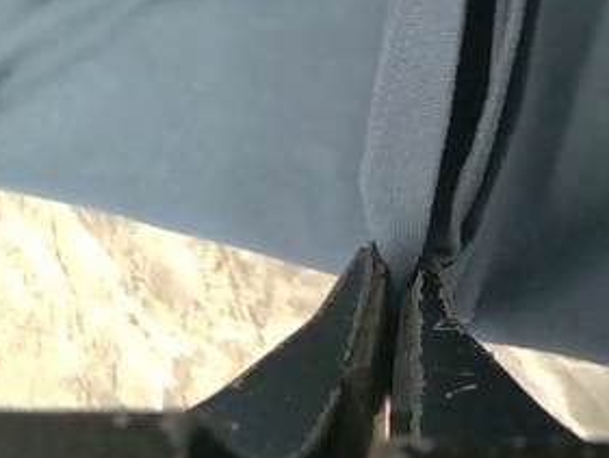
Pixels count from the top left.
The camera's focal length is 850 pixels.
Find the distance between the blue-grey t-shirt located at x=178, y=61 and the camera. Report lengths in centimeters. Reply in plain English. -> In this image, the depth of the blue-grey t-shirt located at x=178, y=61 is roughly 28.1cm.
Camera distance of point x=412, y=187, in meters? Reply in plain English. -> From the lens, point x=412, y=187 is about 0.148m away.
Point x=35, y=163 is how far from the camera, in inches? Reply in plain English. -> From the viewpoint of this photo, point x=35, y=163 is 12.7in away.
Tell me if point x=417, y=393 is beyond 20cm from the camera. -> Nope
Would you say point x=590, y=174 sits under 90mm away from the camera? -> Nope
